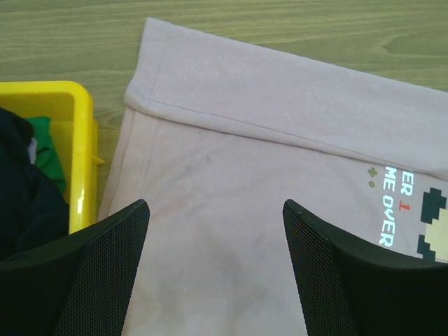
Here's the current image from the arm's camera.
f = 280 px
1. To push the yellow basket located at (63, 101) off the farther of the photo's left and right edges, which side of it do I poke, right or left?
Left
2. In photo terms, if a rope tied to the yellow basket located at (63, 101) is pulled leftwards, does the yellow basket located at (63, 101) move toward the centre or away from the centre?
Away from the centre
